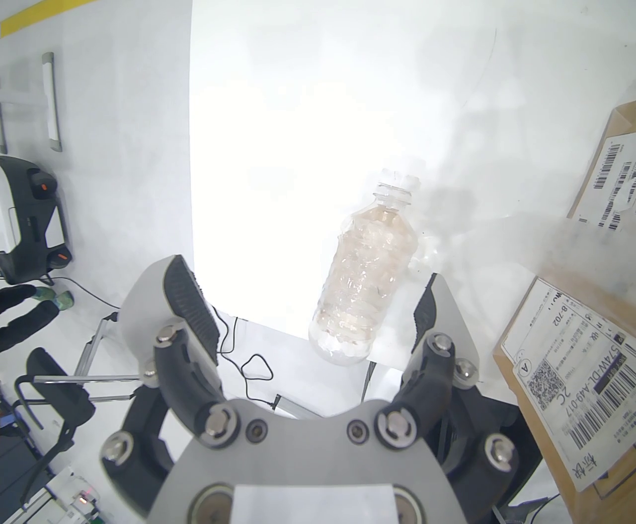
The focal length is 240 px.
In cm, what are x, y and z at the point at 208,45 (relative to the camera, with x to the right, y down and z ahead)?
(-10.3, -22.3, 22.7)

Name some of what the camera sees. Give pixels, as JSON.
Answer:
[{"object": "clear plastic bottle", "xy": [365, 293]}]

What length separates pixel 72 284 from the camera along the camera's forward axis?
1.542m

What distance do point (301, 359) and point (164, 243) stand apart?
2.872 ft

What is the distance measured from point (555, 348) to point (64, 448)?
184.2 cm

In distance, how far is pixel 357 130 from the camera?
21.4 centimetres

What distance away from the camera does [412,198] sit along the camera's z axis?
0.219 meters

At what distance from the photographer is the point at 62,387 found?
40.95 inches

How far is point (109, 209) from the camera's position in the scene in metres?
1.212

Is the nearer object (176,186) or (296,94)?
(296,94)

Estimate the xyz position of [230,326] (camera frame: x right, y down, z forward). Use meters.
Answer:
(-0.393, 0.307, 1.176)

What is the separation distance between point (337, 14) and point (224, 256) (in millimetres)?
269

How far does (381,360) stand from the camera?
0.937ft

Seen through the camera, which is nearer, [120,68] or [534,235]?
[534,235]

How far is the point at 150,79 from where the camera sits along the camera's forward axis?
908mm

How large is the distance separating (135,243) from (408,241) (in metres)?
1.422

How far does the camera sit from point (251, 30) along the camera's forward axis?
212 mm
